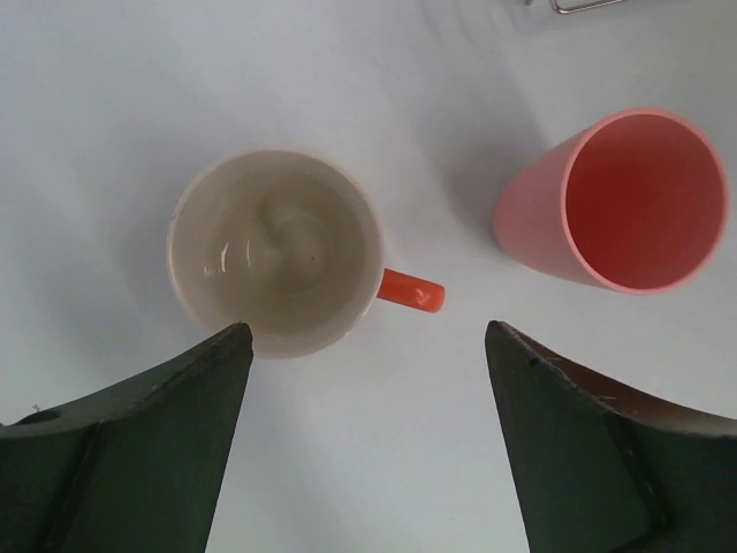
Input: Of the surface at x=557, y=256 and the small pink cup at pixel x=628, y=203, which is a longer way from the camera?
Options: the small pink cup at pixel x=628, y=203 | the surface at x=557, y=256
Output: the small pink cup at pixel x=628, y=203
Input: Depth reading at the orange mug at pixel x=274, y=251?
Options: 6.3 cm | 26.6 cm | 12.9 cm | 54.9 cm
Output: 26.6 cm
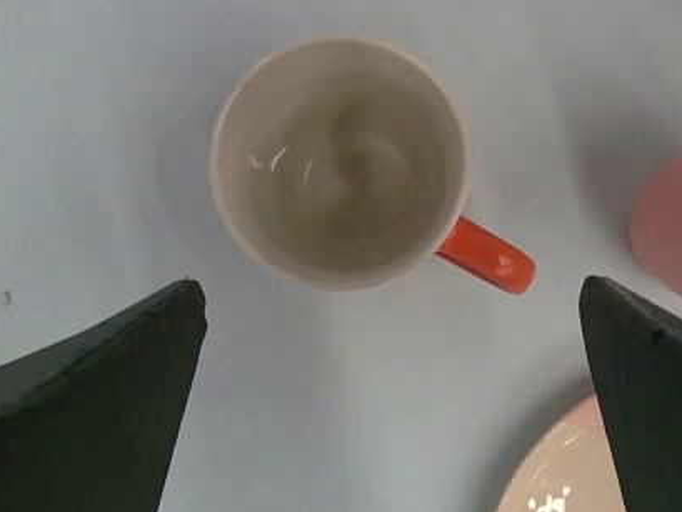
Input: Of the surface at x=105, y=424 and the orange mug at pixel x=339, y=162, which is a longer way from the camera?
Options: the surface at x=105, y=424 | the orange mug at pixel x=339, y=162
Output: the orange mug at pixel x=339, y=162
Input: Depth reading at the surface at x=531, y=160?
Options: 16.1 cm | 4.8 cm | 29.5 cm | 8.8 cm
Output: 29.5 cm
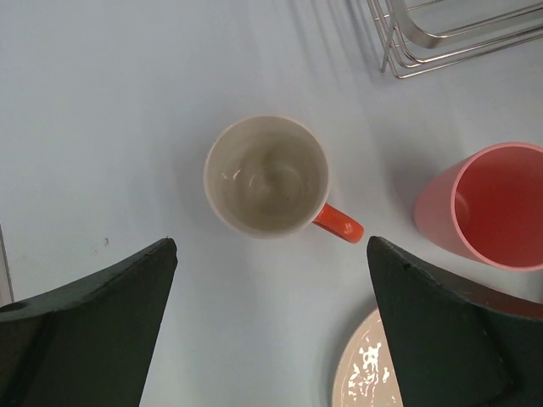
Input: Of the pink cup at pixel x=496, y=204 and the surface at x=47, y=196, which is a longer way from the camera?
Options: the pink cup at pixel x=496, y=204 | the surface at x=47, y=196
Output: the surface at x=47, y=196
Input: Depth reading at the surface at x=252, y=175?
Options: 159.0 cm | 30.3 cm | 52.7 cm | 91.5 cm
Output: 30.3 cm
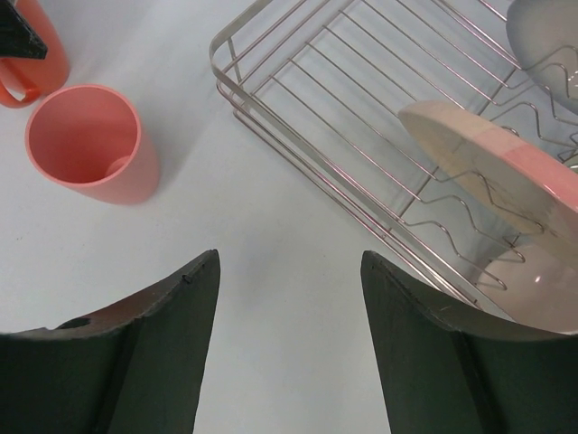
Input: Of the surface at x=267, y=90 and the small pink cup at pixel x=86, y=140, which is a longer way from the camera?
Options: the surface at x=267, y=90 | the small pink cup at pixel x=86, y=140
Output: the surface at x=267, y=90
Input: Depth reading at the tabletop at pixel x=271, y=298?
Options: 52.4 cm | 82.1 cm | 33.4 cm
Output: 33.4 cm
